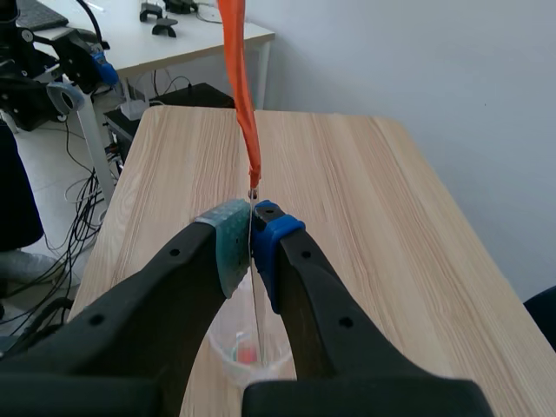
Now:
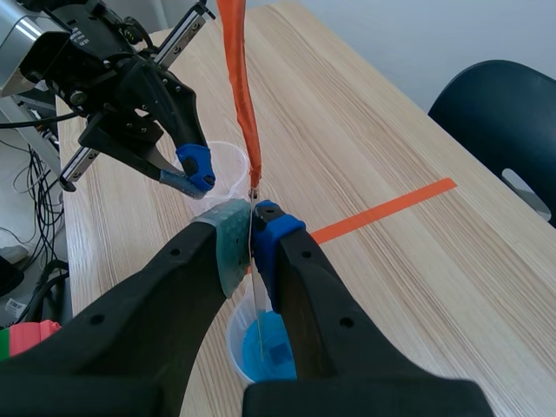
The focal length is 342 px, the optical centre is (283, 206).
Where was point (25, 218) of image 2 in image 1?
[62, 226]
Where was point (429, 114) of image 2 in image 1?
[527, 302]
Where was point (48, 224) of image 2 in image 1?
[79, 239]
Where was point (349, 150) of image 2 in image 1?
[425, 328]
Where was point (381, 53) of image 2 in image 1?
[469, 191]
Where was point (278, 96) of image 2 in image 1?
[356, 225]
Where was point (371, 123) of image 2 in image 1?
[457, 299]
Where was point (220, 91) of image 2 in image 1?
[295, 197]
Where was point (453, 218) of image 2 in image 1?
out of view
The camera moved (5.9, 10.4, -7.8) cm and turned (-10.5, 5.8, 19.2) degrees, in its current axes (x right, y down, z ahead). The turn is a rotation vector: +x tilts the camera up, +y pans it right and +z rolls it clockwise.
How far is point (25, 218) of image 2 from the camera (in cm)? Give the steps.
In image 1: (62, 226)
Lens distortion: small
With the camera's turn undone = (62, 226) rotated by (10.5, -5.8, -19.2) degrees = (24, 246)
Disparity in y = 246 - 218 = 28 px
Pixels from centre = 246 - 206 = 40 px
Depth = (focal length × move down - pixels from centre × move ahead) / disparity = (342 × 10.4 - 40 × (-7.8)) / 28 = (3556.8 - (-312)) / 28 = 3868.8 / 28 = 138.2 cm
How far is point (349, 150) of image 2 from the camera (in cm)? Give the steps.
In image 1: (425, 328)
Lens distortion: small
With the camera's turn undone = (425, 328) rotated by (10.5, -5.8, -19.2) degrees = (402, 216)
Disparity in y = 216 - 150 = 66 px
Pixels from centre = 216 - 206 = 10 px
Depth = (focal length × move down - pixels from centre × move ahead) / disparity = (342 × 10.4 - 10 × (-7.8)) / 66 = (3556.8 - (-78)) / 66 = 3634.8 / 66 = 55.1 cm
